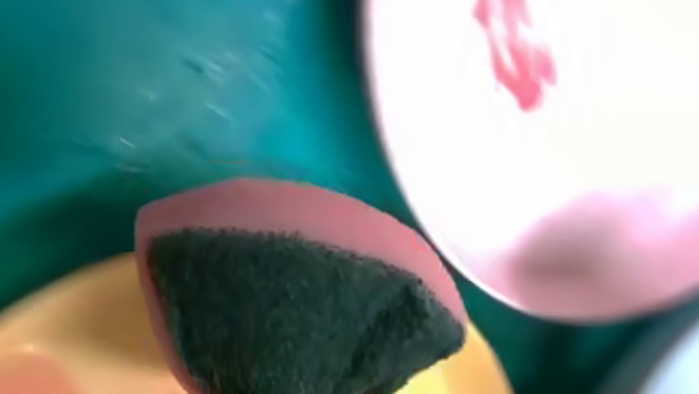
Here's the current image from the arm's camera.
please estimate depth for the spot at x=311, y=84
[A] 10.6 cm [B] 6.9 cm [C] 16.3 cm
[C]
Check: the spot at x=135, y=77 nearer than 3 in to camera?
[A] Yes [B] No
[B]
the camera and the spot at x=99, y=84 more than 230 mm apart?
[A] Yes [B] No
[B]
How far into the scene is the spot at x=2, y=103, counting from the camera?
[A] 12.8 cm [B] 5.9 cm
[A]
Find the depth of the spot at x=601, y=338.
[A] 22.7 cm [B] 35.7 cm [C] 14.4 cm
[A]
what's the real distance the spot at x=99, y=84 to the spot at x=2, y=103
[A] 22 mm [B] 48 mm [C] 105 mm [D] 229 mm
[A]
